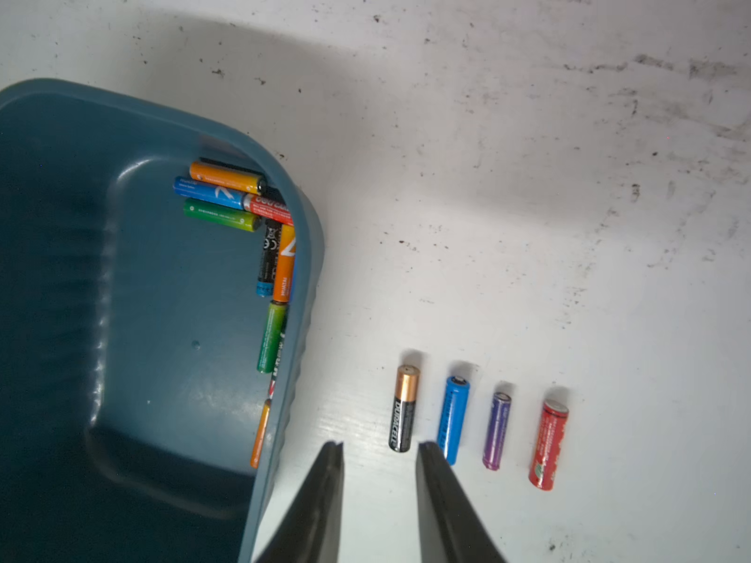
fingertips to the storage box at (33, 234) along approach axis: 8.6 centimeters.
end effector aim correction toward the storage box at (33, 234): Left: 17.0 centimeters and up: 3.7 centimeters.
